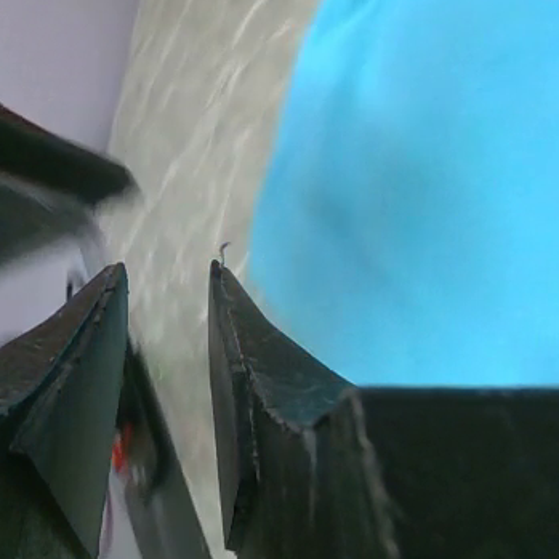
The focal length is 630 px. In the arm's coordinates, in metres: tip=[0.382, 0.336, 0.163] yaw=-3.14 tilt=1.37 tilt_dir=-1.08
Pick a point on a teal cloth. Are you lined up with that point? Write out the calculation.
Teal cloth: at (473, 204)
Going straight down, the gripper lands at: (557, 286)
Offset right in the image ≈ -0.029 m
Offset up in the image ≈ 0.032 m
Image right, in the arm's axes = (cos(yaw), sin(yaw)) = (cos(-3.14), sin(-3.14)) = (-1.000, -0.002)
Image up, in the arm's axes = (-sin(yaw), cos(yaw)) = (0.002, -1.000)
Move = offset right × image right + offset up × image up = -0.029 × (-1.000, -0.002) + 0.032 × (0.002, -1.000) = (0.029, -0.032) m
Target = tip + move = (0.382, 0.336) + (0.029, -0.032) = (0.411, 0.304) m
Length of the move = √(0.029² + (-0.032)²) = 0.043 m
Lined up (within 0.02 m)? 0.043 ≥ 0.02, so no
